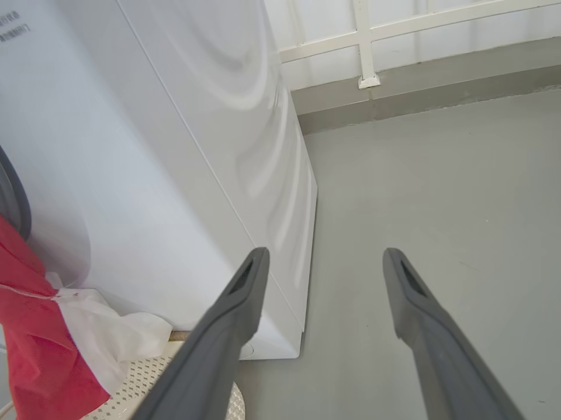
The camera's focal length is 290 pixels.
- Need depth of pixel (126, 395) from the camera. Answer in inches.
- Its depth is about 17.9 in.
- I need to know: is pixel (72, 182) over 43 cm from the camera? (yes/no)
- No.
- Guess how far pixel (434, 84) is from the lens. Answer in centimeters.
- Pixel (434, 84) sits about 79.9 cm away.
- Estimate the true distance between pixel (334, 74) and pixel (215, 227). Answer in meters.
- About 0.869 m, straight-line.
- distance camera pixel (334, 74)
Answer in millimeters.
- Somewhere near 948 mm.
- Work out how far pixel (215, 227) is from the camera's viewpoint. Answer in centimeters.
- Close to 25.8 cm.
